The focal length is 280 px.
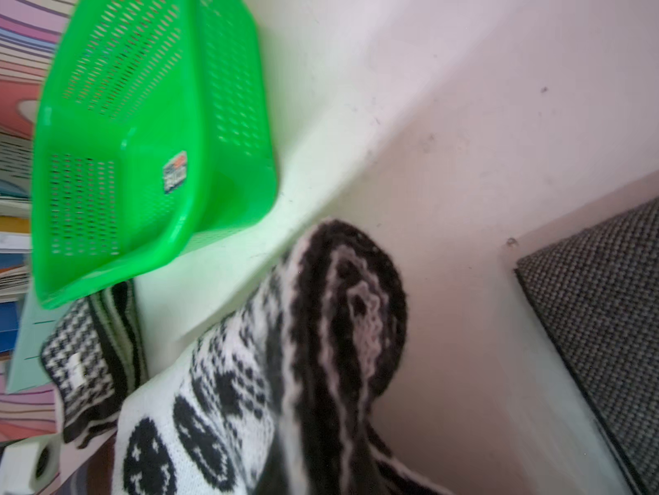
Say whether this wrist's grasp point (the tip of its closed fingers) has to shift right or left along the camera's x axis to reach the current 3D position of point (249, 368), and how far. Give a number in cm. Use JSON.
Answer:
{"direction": "left", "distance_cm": 3.1}

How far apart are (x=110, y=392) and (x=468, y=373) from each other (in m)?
0.404

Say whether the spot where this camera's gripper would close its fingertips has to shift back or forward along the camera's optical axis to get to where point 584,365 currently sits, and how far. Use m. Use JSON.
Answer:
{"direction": "forward", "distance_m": 0.019}

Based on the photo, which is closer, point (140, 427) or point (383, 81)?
point (383, 81)

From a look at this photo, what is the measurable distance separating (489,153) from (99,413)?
0.487 meters

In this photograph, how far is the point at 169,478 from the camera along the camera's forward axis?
19.0 centimetres

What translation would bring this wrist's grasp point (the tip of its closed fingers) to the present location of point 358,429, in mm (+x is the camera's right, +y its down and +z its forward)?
(7, -7, -24)

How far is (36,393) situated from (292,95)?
2.850 feet

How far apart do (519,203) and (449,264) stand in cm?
4.6

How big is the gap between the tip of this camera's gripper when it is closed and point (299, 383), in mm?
33

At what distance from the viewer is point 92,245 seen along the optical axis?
15.24 inches

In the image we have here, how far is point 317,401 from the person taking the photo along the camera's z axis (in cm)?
6.8

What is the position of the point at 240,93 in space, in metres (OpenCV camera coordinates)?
(-0.066, -0.106, 0.203)

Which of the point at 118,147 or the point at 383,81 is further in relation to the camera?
the point at 118,147

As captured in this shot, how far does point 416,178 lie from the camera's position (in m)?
0.176

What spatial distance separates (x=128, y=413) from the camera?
0.242m

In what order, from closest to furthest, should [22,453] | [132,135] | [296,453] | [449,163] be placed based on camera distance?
1. [296,453]
2. [449,163]
3. [22,453]
4. [132,135]

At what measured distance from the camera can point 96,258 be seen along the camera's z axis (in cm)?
38.7

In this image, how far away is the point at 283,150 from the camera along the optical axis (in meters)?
0.241

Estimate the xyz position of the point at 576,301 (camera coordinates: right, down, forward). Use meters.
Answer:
(0.102, 0.021, 0.115)

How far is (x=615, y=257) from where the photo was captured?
108 mm

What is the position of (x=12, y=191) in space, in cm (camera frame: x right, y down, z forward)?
(-46.7, -7.8, 40.3)

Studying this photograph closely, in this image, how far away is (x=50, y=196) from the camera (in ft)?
1.213

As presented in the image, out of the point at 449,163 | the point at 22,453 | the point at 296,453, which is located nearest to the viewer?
the point at 296,453

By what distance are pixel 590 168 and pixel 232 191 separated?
0.196 metres

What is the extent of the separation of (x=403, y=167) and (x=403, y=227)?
0.036m

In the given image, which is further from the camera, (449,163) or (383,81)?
(383,81)
